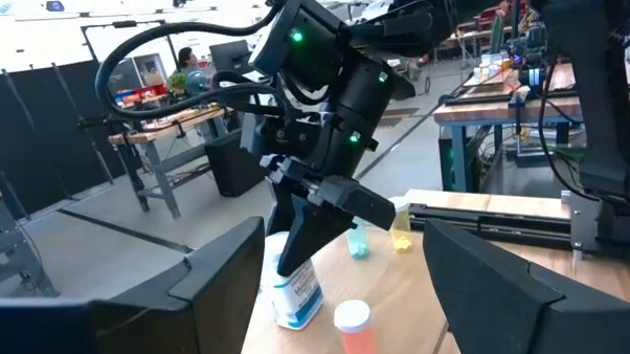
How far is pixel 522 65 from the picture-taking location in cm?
132.5

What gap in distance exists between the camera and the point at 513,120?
1.442 metres

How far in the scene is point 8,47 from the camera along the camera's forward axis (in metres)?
3.837

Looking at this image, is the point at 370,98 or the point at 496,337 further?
the point at 370,98

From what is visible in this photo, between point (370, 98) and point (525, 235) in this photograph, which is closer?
point (370, 98)

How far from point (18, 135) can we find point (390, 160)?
13.319ft

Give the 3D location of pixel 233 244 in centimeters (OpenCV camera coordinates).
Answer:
(-2.0, 1.7, 8.3)

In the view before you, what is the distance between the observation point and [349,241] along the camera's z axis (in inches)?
16.37

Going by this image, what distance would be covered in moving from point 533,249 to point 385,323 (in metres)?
0.404

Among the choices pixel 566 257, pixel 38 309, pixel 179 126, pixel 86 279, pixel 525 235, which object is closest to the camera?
pixel 38 309

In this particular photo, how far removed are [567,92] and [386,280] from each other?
1.516m

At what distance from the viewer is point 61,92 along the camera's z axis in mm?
4020

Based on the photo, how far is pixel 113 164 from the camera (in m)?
4.520

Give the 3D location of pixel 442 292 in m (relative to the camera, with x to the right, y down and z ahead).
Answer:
(0.035, 0.032, 0.093)

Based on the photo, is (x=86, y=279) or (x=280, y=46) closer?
(x=280, y=46)

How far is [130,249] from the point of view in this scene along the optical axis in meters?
2.799

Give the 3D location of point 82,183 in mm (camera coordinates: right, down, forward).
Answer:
(-2929, 85, 4271)

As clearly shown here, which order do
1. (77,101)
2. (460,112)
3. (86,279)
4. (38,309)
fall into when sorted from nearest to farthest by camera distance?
1. (38,309)
2. (460,112)
3. (86,279)
4. (77,101)

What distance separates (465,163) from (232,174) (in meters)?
2.275

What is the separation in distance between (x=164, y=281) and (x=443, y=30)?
29.0cm

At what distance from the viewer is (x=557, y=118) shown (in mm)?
1359

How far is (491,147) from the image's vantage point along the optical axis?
97.11 inches

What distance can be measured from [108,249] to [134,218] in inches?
22.85
